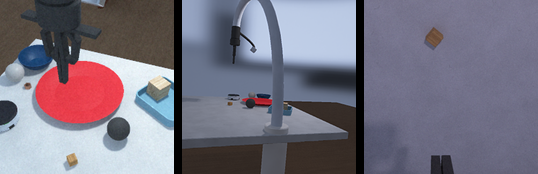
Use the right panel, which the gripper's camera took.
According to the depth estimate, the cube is 0.322 meters from the camera.
